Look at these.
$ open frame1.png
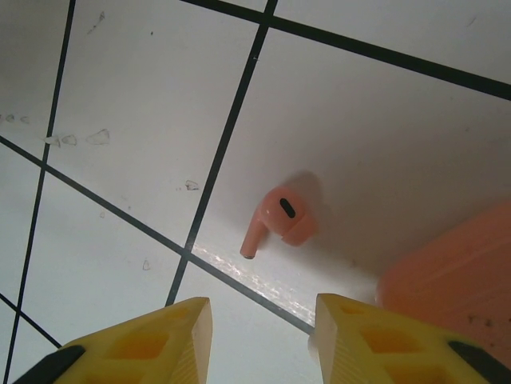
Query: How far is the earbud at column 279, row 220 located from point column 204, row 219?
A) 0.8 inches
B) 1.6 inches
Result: B
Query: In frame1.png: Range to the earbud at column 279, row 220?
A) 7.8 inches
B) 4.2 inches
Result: B
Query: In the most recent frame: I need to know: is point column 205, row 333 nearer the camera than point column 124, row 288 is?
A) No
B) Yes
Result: B
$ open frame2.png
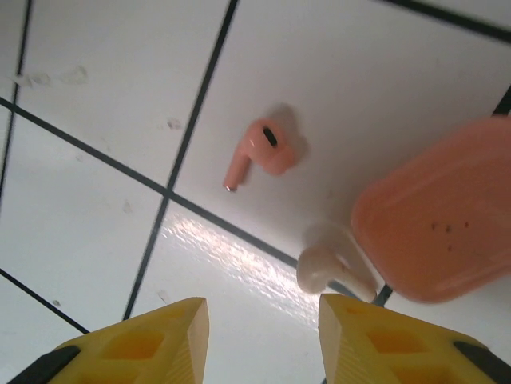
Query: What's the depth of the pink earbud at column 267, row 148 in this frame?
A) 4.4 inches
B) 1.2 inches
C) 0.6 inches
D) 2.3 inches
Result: A
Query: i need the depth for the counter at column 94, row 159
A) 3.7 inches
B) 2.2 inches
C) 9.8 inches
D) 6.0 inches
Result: D
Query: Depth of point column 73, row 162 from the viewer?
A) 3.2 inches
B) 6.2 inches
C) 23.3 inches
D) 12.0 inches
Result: B
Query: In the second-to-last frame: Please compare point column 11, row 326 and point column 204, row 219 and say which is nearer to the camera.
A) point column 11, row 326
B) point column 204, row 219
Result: B
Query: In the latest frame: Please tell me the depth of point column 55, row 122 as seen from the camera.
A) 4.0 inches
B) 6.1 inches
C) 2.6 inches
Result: B
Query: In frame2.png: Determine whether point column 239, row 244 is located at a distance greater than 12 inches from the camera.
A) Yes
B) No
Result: B
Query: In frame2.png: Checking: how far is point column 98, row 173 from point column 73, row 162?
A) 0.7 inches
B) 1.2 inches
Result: A
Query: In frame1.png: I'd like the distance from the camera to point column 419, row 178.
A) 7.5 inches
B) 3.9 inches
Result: B
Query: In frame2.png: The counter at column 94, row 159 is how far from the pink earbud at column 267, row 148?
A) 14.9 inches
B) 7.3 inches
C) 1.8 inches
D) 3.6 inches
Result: D
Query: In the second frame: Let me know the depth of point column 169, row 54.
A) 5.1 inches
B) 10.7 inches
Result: A
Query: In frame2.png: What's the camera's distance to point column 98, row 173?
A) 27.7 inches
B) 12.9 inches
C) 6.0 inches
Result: C
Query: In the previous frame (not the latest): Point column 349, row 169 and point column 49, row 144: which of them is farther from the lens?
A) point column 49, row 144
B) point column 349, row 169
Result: A
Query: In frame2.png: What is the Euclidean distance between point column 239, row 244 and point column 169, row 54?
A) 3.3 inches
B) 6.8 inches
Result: A
